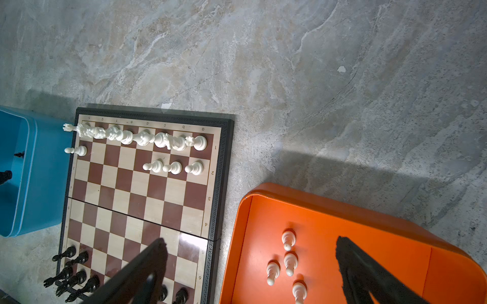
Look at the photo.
In the camera image, is it false that the black pawn at (70, 252) isn't on the white pawn at (273, 266)'s right?

No

Which way should a virtual pan shift the view, right or left, so that the black pawn at (70, 252) drifts toward the centre?

Left

